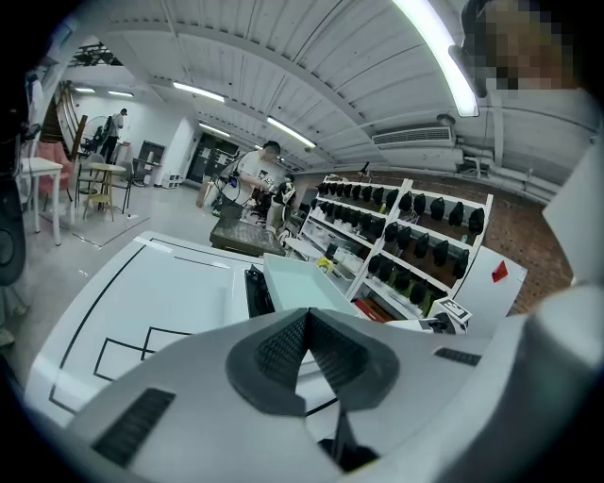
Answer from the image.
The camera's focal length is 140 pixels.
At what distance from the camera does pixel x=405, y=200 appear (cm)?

148.6 centimetres

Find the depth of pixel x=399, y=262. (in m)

1.450 metres

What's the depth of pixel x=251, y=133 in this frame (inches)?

163.1 inches

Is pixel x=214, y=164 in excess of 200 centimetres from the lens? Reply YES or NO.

YES

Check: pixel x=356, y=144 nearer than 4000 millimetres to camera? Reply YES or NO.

YES

